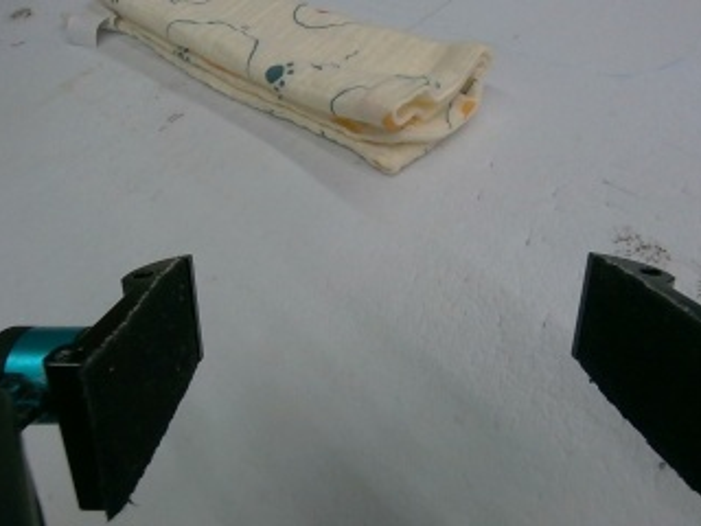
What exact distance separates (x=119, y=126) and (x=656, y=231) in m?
0.253

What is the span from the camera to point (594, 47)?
23.7cm

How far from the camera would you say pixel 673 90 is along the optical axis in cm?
20.9

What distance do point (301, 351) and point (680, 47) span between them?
0.227 meters

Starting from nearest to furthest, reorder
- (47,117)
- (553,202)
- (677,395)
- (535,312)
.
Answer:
1. (677,395)
2. (535,312)
3. (553,202)
4. (47,117)

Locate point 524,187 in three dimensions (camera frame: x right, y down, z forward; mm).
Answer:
(68, -29, 187)

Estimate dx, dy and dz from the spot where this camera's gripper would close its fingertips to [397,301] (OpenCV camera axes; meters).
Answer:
(0.010, 0.007, 0.050)

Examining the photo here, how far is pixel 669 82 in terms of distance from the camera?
21.3cm

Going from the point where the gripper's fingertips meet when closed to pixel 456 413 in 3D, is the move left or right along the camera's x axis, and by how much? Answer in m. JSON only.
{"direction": "right", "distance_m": 0.025}

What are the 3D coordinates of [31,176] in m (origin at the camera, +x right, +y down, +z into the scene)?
(-0.162, -0.044, 0.236)

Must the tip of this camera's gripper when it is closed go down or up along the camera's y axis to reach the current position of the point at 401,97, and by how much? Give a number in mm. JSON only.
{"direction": "up", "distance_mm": 69}

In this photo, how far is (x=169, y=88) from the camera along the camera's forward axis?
26.7 cm

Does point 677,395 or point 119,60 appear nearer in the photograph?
point 677,395

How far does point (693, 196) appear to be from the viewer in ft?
0.569

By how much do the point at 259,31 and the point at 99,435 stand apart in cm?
22.9

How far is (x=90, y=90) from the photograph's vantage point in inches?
10.99

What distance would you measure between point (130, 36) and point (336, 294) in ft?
0.861

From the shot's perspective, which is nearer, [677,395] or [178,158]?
[677,395]

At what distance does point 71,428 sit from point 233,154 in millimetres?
176

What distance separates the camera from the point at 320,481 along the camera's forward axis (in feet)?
0.430

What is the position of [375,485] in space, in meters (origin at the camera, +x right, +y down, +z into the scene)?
(0.007, 0.060, 0.129)

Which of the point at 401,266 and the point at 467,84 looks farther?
the point at 467,84

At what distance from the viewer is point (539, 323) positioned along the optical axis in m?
0.151

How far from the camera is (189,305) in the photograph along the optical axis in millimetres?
100

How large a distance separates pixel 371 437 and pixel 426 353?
31mm

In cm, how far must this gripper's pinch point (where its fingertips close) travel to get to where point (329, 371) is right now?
4.9

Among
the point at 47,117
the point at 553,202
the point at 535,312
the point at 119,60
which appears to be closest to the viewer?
the point at 535,312
